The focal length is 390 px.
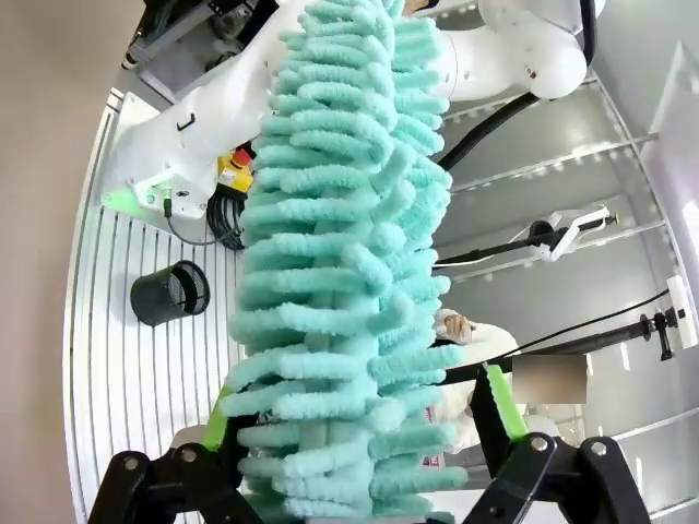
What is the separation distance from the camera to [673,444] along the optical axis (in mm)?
1820

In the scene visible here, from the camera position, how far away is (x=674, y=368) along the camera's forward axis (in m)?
1.939

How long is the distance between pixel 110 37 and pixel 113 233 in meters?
0.331

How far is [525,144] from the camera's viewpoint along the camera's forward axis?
8.528 feet

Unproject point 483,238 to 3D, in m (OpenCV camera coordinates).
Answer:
(0.878, -0.303, 2.638)

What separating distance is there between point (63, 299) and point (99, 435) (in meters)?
0.182

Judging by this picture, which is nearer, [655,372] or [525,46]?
[525,46]

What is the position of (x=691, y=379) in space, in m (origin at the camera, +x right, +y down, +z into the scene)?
(2.194, 0.638, 1.857)

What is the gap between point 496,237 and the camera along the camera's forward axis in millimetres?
2604

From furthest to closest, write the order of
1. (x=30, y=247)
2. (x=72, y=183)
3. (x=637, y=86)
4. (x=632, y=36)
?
(x=637, y=86), (x=632, y=36), (x=72, y=183), (x=30, y=247)

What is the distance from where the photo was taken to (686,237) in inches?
78.03

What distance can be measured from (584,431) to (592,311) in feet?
2.613

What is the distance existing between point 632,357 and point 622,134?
63.13 inches

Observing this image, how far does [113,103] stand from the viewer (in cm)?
54.7

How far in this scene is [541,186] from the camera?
2524mm

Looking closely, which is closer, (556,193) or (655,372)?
(655,372)

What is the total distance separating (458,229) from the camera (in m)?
2.720

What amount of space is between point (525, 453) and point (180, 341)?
575 mm

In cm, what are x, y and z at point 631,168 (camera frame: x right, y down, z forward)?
(196.2, -81.1, 226.0)

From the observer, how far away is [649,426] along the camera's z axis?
6.387 feet

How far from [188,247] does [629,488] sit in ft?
2.307

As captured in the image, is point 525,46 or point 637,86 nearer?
point 525,46

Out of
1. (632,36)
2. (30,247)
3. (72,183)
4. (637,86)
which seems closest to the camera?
(30,247)
